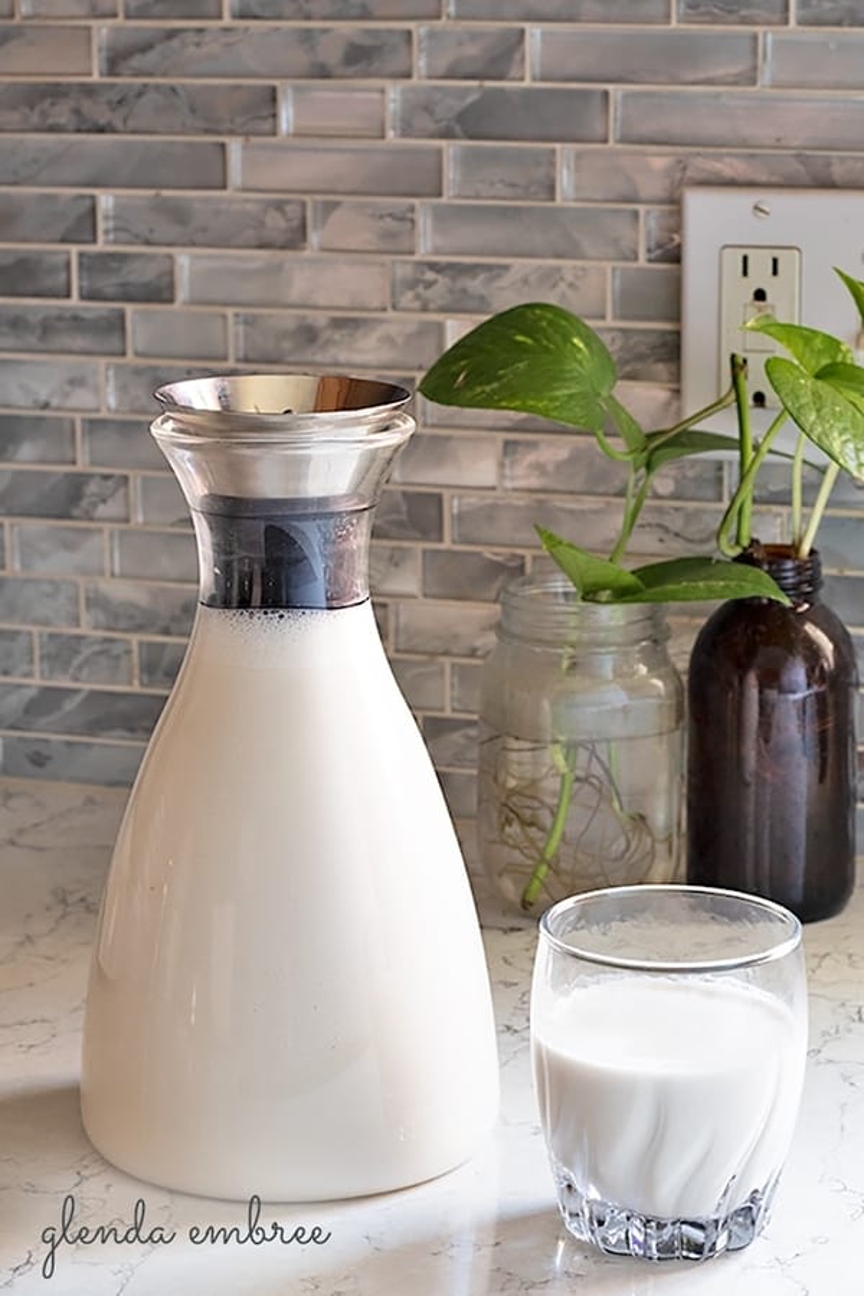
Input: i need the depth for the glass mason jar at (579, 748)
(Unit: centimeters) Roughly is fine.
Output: Roughly 126 cm from the viewpoint.
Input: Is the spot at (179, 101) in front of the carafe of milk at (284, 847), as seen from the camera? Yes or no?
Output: No.
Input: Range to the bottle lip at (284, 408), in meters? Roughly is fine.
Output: That's 1.05 m.
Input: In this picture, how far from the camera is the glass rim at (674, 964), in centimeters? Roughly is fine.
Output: 97 cm.
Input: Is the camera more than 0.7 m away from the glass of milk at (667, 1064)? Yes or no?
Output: Yes.
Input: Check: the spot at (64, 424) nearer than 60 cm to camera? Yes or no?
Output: No.
